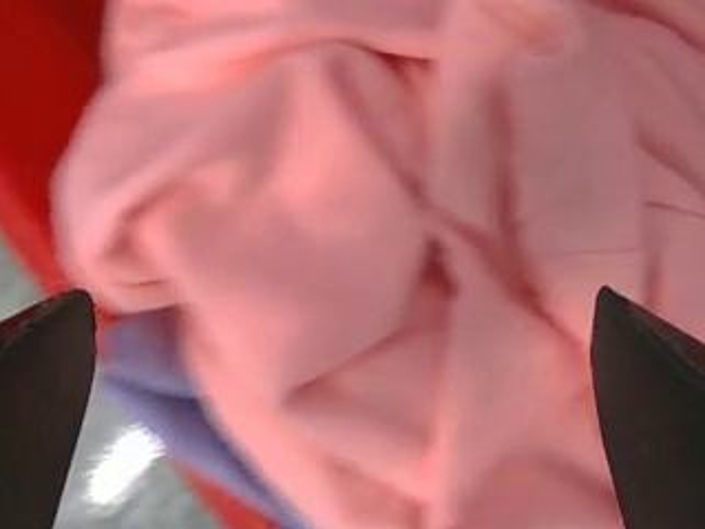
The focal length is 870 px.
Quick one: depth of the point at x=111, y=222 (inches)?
It's roughly 7.5 inches from the lens.
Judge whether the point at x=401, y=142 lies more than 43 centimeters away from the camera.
No.
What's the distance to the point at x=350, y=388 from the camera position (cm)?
18.4 centimeters.
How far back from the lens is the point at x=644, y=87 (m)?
Depth: 0.185 meters.
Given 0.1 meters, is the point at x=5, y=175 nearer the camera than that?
No.
